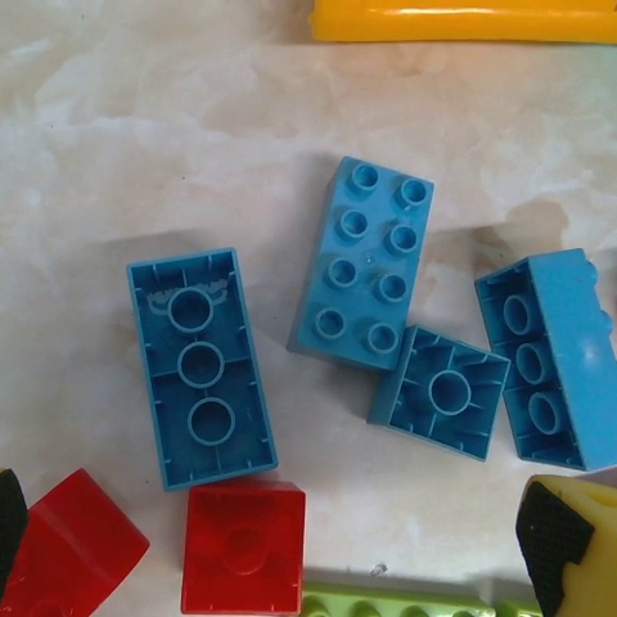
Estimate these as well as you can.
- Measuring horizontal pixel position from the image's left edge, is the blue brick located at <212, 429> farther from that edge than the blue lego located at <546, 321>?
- No.
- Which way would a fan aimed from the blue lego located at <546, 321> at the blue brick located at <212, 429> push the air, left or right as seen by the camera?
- Left.
